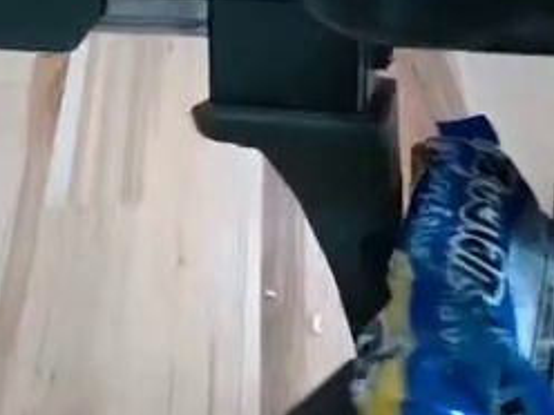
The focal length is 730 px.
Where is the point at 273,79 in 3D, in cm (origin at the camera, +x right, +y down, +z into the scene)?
(0.0, -1.9, 11.2)

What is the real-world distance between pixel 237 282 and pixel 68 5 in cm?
18.2

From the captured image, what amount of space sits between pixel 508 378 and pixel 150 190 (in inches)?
9.57

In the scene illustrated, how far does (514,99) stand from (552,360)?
24.2cm

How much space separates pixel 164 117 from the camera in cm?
32.9

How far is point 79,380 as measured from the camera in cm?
26.8

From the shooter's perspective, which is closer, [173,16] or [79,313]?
[173,16]

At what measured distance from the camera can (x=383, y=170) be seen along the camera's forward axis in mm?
115

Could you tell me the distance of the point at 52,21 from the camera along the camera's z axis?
10.9cm

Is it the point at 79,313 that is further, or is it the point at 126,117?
the point at 126,117

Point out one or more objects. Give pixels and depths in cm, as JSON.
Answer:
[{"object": "packet", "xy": [474, 398], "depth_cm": 7.8}]

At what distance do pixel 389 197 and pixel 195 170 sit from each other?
0.199 meters

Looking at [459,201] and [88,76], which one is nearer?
[459,201]

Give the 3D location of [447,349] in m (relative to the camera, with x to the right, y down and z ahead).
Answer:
(0.020, 0.017, 0.084)

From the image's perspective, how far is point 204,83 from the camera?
1.105 feet

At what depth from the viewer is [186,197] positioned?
1.000ft

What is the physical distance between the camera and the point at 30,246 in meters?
0.302

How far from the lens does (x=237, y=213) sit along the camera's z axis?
298 mm
